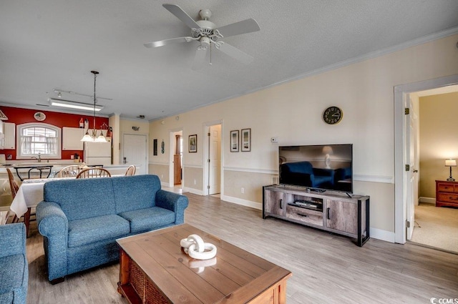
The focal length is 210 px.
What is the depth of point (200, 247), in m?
1.552
